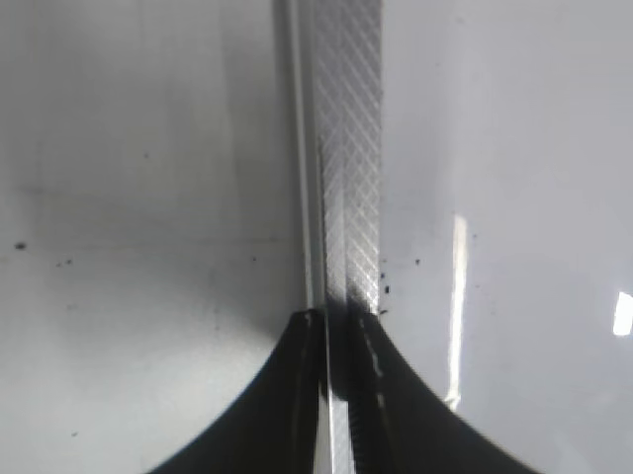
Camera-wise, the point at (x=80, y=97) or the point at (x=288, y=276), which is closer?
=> The point at (x=80, y=97).
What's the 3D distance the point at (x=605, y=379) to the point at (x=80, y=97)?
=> About 7.3 inches.
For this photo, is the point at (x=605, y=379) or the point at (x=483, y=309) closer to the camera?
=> The point at (x=483, y=309).
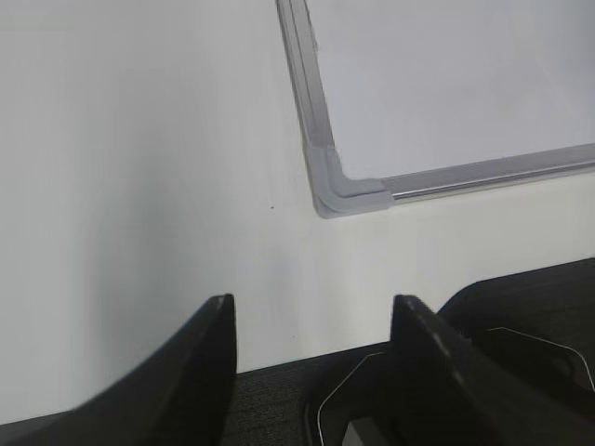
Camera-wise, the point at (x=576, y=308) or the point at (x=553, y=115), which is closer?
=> The point at (x=553, y=115).
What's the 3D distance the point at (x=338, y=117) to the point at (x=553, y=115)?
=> About 5.9 inches.
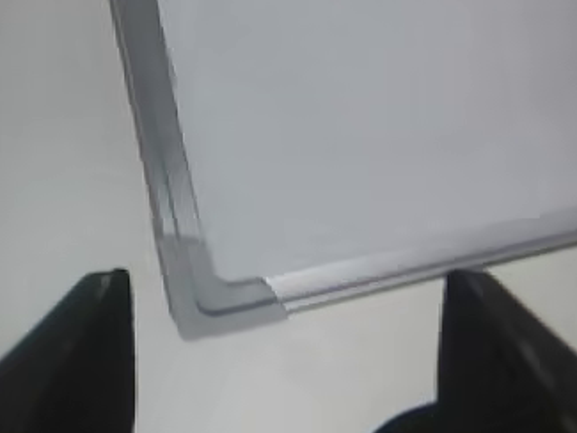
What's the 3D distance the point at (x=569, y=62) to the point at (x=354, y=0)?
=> About 4.3 inches.
